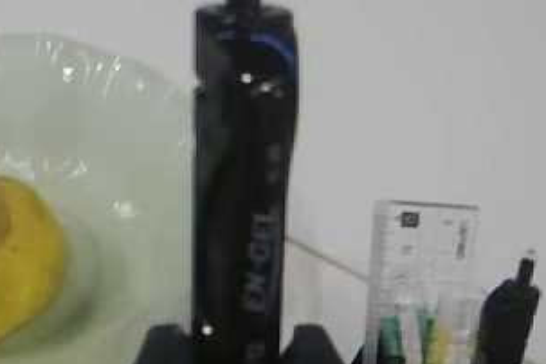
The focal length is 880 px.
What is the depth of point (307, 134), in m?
0.500
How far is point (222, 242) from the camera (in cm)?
10.4
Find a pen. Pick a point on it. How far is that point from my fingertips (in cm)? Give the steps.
Where the fingertips would meet: pixel (229, 351), depth ≈ 12.1 cm
Pen: pixel (245, 38), depth ≈ 9.8 cm
Ahead = object depth - fingertip depth = 9.8 - 12.1 = -2.3 cm
Right of the fingertips ≈ 0.2 cm
Down from the fingertips ≈ -4.0 cm
Distance = √(ahead² + right² + down²) = √((-2.3)² + 0.2² + (-4.0)²) = 4.6 cm
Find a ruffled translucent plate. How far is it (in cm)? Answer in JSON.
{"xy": [58, 114], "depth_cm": 45.5}
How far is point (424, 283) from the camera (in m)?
0.265
